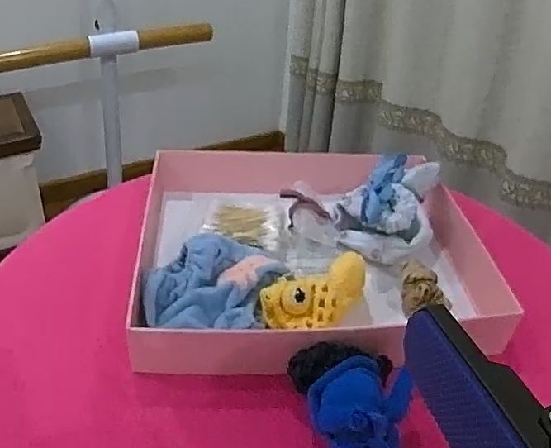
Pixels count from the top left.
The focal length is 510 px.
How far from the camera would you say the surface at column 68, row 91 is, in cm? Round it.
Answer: 155 centimeters
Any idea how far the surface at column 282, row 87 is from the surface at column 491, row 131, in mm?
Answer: 1017 millimeters
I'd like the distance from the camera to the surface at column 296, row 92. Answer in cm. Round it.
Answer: 191 centimeters
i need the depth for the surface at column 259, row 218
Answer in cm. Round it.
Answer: 52 centimeters
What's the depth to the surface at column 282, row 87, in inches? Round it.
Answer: 83 inches
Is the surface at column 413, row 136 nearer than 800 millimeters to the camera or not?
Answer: no
